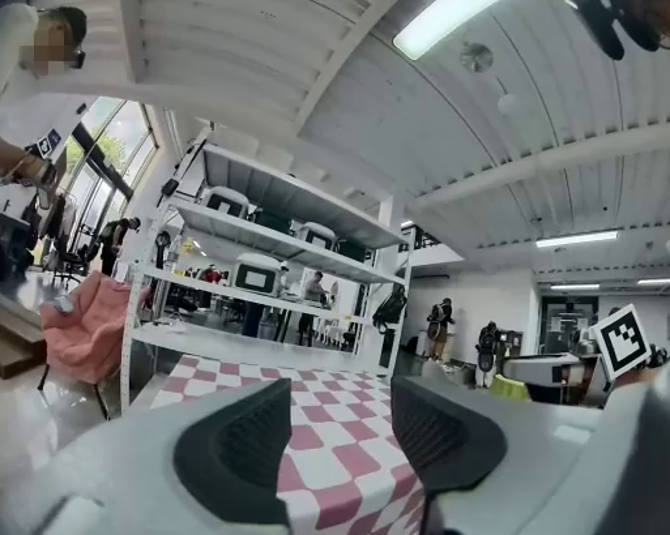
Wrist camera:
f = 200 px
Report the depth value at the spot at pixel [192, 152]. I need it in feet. 3.5 ft
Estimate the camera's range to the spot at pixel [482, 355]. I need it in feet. 10.8 ft
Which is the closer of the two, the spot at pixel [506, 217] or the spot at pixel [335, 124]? the spot at pixel [335, 124]
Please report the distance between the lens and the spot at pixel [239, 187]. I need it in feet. 5.3 ft
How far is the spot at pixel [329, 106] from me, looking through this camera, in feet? 5.8 ft
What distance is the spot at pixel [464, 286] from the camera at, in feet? 16.2 ft
